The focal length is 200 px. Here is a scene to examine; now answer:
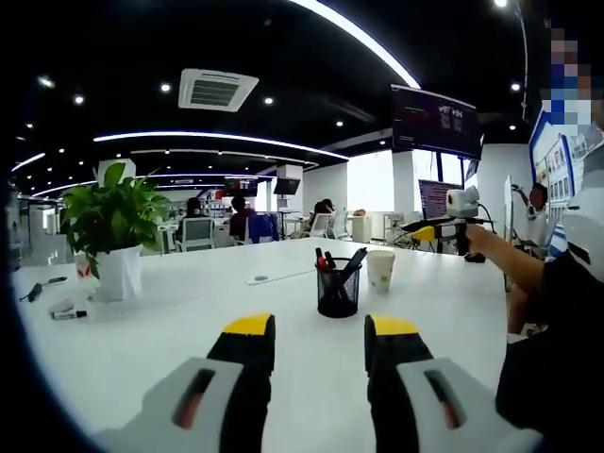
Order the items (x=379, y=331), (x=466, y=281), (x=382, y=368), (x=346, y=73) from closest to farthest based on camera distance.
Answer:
(x=382, y=368) < (x=379, y=331) < (x=466, y=281) < (x=346, y=73)

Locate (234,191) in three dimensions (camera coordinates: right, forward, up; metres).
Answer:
(-1.436, 3.288, 0.682)

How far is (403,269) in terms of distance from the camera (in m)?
0.613

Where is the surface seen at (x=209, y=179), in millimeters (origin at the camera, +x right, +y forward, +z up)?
(-3342, 5544, 1576)

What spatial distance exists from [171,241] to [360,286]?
3.596m

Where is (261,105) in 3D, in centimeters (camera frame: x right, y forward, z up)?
(-93.8, 290.8, 217.9)

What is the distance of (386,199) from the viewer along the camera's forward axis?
4.884 m

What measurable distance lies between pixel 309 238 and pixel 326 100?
2767 mm

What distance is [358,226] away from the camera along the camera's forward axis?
15.000ft

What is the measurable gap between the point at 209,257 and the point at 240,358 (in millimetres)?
853

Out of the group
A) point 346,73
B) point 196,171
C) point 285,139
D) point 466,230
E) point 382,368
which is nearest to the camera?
point 382,368

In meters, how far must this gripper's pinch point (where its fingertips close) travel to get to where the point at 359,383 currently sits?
0.156

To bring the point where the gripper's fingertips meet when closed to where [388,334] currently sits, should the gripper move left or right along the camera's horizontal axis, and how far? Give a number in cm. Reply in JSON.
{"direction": "right", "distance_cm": 3.8}

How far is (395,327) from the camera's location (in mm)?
86

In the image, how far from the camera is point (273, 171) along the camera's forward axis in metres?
5.740

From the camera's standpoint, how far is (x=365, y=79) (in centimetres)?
222.7

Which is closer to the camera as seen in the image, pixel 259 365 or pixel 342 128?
pixel 259 365

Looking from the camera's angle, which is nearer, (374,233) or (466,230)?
(466,230)

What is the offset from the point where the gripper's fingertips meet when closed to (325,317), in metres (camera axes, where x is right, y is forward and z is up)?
(0.021, 0.226, -0.116)

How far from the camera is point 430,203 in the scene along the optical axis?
0.899 meters

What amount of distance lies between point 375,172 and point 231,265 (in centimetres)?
505.0

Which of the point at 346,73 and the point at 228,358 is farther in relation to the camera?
the point at 346,73

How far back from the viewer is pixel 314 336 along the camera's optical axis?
0.950ft

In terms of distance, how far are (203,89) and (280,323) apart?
2667 millimetres

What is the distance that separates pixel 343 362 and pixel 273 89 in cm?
329.4

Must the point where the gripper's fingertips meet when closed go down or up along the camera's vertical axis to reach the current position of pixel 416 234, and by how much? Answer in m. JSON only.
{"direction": "up", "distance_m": 0.040}

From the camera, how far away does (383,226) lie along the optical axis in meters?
4.795
